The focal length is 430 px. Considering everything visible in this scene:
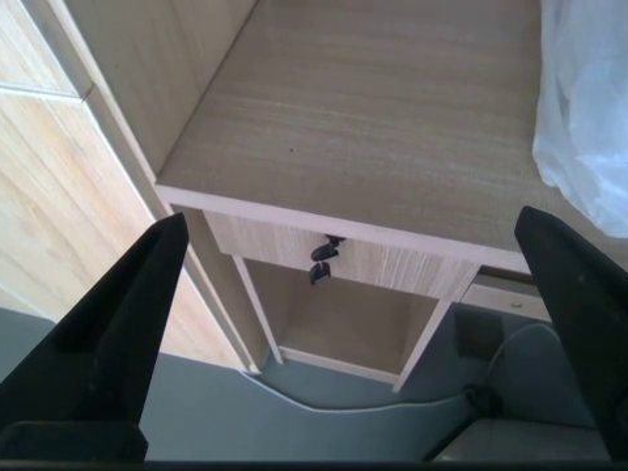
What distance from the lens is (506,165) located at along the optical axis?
39.4 cm

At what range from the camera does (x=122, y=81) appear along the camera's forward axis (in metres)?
0.32

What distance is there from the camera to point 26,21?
252 mm

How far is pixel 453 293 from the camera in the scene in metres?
0.46

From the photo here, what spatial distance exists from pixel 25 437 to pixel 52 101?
1.015 feet

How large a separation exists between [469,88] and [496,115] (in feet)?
0.15

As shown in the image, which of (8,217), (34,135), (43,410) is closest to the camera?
(43,410)

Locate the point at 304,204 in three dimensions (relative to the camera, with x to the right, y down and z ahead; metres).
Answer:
(-0.008, -0.026, 0.373)

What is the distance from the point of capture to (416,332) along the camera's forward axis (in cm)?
69.7

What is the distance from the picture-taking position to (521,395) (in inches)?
36.41

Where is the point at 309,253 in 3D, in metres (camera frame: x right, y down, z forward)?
(-0.005, 0.019, 0.449)

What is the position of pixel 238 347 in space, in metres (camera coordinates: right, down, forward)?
(-0.137, 0.205, 0.778)

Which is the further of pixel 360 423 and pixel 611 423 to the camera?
pixel 360 423

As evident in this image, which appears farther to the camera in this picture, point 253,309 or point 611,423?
point 253,309

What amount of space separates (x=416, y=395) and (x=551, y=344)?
344 millimetres

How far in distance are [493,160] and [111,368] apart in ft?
1.28

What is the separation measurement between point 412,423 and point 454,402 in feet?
0.34

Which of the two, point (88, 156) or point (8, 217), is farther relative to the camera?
point (8, 217)

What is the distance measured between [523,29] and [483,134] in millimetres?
194

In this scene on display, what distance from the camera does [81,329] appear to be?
0.279ft

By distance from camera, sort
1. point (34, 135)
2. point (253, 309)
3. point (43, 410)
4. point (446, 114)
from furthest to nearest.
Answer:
point (253, 309), point (446, 114), point (34, 135), point (43, 410)

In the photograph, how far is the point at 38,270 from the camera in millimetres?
640

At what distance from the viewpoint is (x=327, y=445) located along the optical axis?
0.89m
